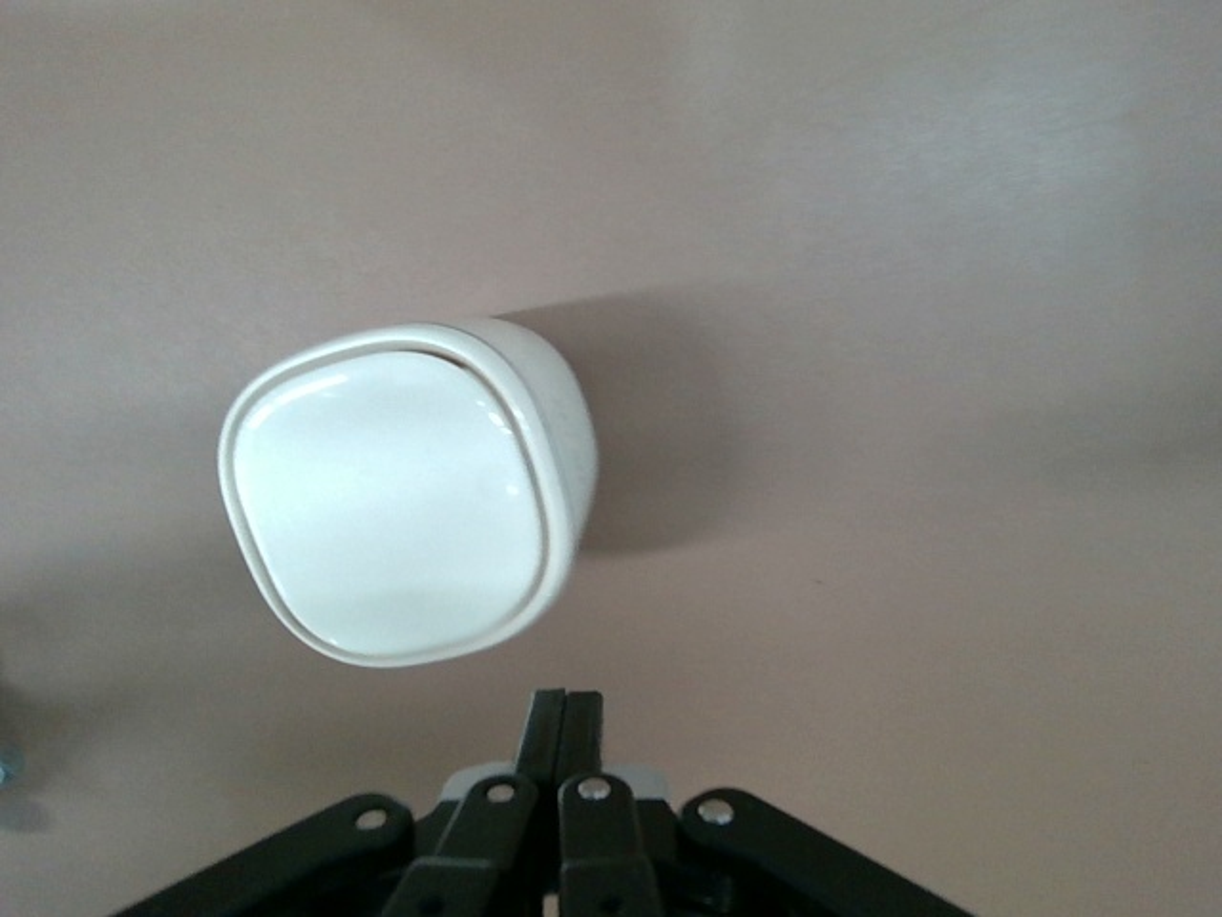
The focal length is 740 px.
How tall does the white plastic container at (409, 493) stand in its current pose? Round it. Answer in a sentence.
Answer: Its top is 14cm up.
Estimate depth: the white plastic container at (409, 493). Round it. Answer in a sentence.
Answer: That's 27cm.
